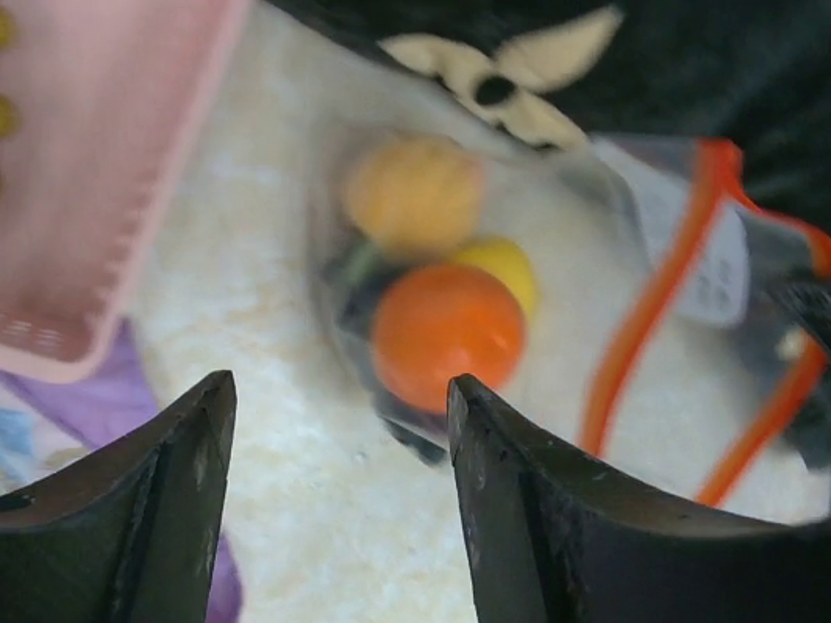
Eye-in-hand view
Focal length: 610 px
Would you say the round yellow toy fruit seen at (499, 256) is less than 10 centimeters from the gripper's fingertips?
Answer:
no
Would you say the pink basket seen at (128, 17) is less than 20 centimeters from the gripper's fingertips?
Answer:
no
